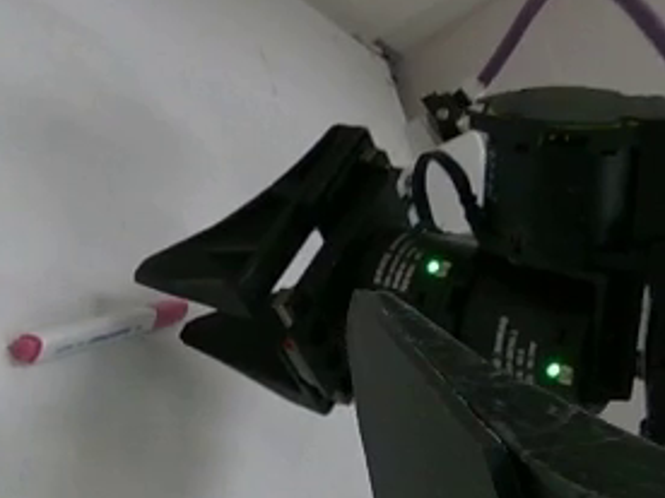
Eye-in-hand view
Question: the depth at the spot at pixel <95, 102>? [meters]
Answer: 0.513

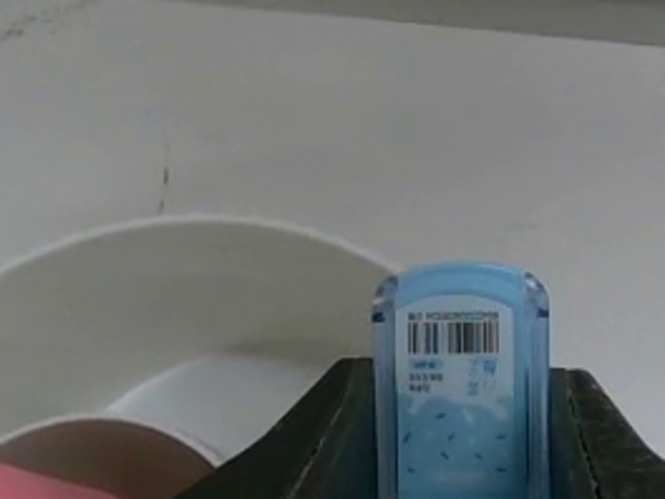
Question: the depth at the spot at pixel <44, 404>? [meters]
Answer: 0.215

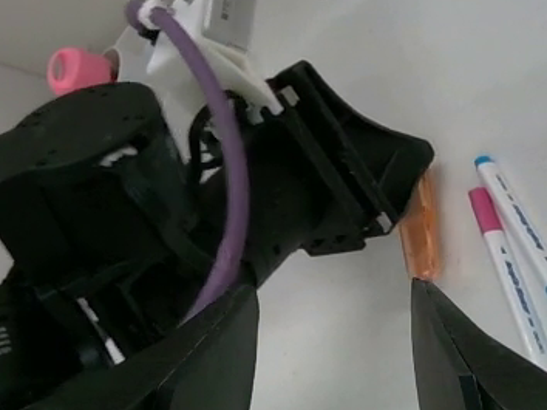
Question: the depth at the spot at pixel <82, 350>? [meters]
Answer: 0.249

